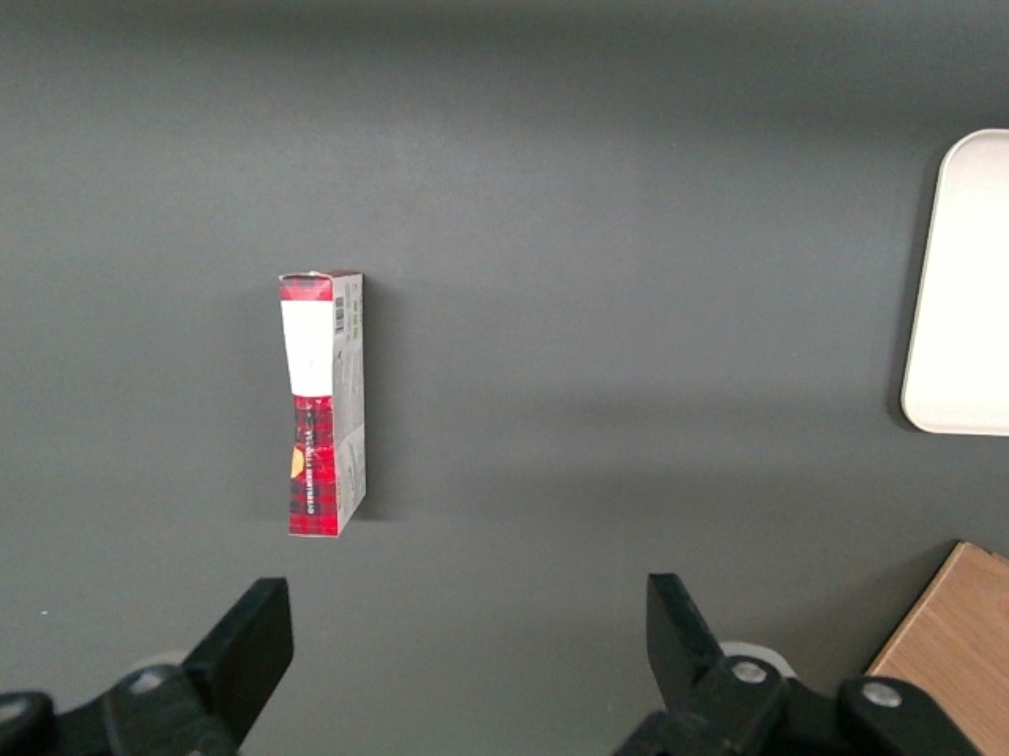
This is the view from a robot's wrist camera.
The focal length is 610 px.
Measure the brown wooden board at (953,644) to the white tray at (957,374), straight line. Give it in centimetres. 24.2
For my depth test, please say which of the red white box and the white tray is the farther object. white tray
